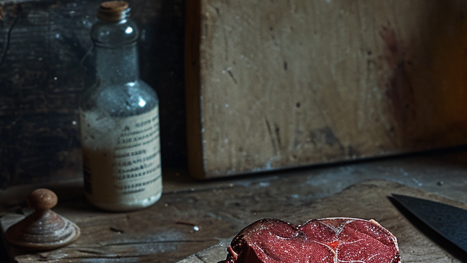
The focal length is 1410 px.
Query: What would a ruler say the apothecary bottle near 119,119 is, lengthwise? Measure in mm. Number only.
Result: 152
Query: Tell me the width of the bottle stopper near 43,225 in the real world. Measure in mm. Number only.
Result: 45
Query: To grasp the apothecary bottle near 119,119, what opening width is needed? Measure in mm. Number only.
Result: 57
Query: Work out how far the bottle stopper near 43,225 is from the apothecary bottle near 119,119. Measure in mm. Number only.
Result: 94
